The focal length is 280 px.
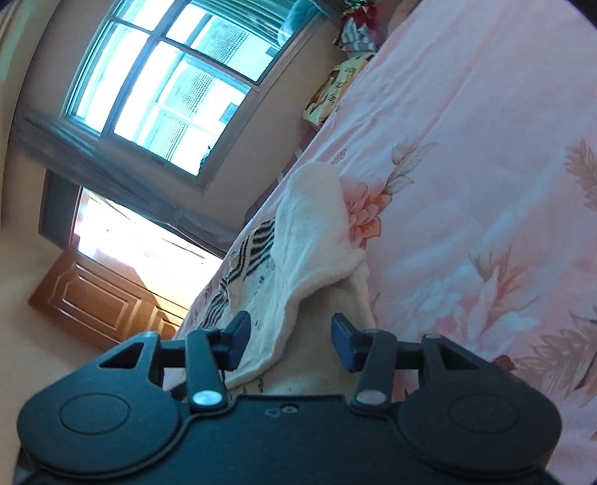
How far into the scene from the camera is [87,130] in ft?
5.300

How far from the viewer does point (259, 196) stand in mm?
1992

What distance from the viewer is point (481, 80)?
0.159 metres

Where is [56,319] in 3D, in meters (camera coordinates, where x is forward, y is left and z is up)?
(1.641, 1.938, -0.518)

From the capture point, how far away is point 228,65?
5.137 feet

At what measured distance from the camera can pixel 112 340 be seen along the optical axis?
189.2 centimetres

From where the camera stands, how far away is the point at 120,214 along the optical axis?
271.4 centimetres

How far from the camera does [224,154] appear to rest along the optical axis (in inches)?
72.98

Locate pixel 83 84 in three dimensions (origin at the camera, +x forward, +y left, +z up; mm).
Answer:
(1456, 1702, 1403)

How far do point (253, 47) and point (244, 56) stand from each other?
0.504 feet

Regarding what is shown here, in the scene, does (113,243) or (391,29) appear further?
(113,243)

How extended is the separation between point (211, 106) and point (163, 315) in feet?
6.042

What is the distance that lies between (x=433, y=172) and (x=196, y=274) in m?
3.244

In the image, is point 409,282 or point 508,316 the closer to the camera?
point 508,316

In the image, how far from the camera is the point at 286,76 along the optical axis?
5.171ft

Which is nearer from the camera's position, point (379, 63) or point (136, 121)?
point (379, 63)

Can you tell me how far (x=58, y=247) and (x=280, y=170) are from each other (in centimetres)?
235.0
